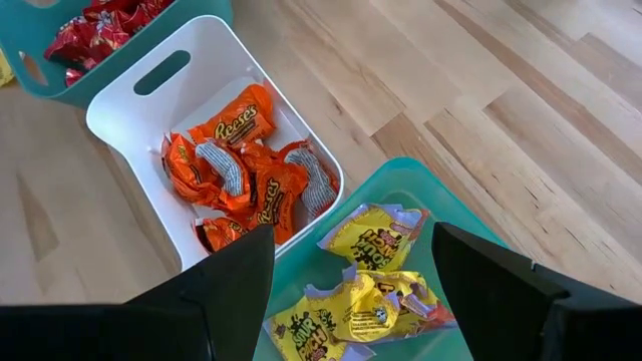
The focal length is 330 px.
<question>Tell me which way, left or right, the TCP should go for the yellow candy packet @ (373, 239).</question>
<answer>Right.</answer>
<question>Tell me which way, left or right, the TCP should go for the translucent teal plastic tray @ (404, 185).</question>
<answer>Right.</answer>
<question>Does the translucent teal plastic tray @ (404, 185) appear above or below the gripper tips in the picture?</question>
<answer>Above.</answer>
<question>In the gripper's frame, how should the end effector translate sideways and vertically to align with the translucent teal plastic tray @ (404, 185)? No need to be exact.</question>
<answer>Right: 0.05 metres, then down: 0.04 metres.</answer>
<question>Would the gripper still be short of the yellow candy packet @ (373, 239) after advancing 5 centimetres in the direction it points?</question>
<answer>Yes.</answer>
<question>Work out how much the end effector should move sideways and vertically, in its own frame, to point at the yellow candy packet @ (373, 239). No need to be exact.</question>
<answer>Right: 0.02 metres, then down: 0.07 metres.</answer>
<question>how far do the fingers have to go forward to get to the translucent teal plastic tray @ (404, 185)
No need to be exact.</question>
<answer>0.15 metres.</answer>
